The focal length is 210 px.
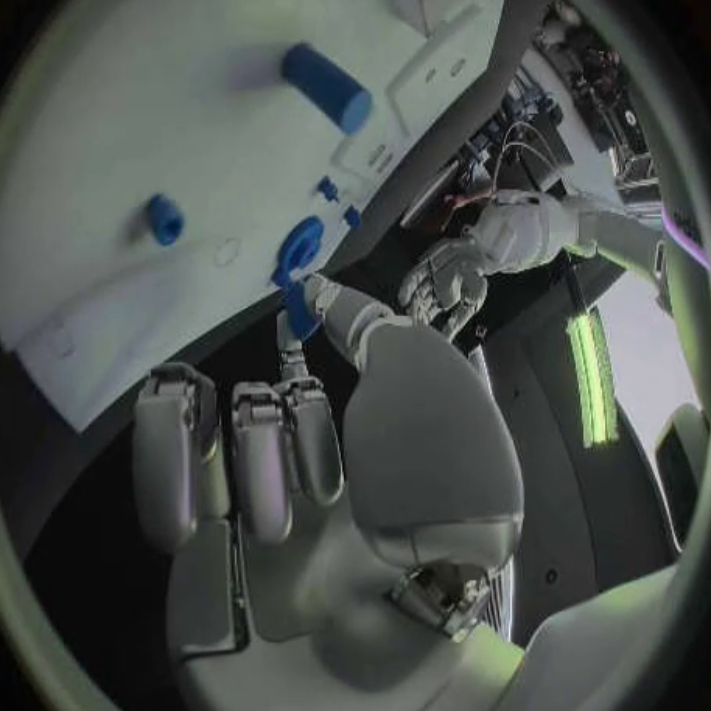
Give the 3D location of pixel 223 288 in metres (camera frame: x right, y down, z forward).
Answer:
(-0.115, -0.048, 0.159)

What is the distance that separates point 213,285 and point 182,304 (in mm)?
29

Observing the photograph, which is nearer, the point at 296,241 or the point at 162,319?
the point at 162,319

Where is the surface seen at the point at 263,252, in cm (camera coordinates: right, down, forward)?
(-8.5, -7.8, 17.6)

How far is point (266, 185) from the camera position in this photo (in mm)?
112

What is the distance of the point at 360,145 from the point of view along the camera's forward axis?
149 mm

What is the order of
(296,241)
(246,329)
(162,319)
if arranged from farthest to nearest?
(246,329) → (296,241) → (162,319)

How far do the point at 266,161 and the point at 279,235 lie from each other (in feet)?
0.28

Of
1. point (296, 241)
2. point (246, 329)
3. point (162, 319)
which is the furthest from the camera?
point (246, 329)

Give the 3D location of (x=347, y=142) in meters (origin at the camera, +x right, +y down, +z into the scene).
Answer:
(-0.004, -0.140, 0.139)

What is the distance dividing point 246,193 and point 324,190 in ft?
0.29

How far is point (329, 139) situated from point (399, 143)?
5.08 inches

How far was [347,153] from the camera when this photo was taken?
14.6 cm

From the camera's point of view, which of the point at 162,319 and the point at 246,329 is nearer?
the point at 162,319

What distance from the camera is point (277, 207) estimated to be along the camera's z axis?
0.14 meters

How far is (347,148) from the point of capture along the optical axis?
0.14m

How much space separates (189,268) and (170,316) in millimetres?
37

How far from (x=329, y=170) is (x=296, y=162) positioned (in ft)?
0.17

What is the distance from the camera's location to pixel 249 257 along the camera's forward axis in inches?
6.39

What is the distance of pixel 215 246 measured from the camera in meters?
0.12

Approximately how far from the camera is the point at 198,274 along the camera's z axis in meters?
0.12

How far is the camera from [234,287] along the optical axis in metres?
0.17
